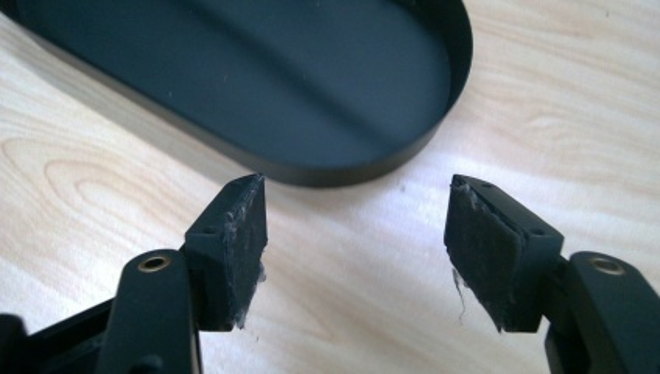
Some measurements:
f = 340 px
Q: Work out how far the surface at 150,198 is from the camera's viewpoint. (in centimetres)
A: Approx. 17.2 centimetres.
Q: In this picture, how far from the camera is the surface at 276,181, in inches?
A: Approx. 6.8 inches.
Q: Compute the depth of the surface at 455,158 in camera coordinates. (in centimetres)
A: Approx. 18.3 centimetres.
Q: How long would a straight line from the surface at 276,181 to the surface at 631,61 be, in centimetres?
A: Approx. 22.8 centimetres.
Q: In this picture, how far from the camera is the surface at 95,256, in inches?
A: Approx. 6.4 inches.
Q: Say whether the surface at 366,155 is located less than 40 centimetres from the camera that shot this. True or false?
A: True.
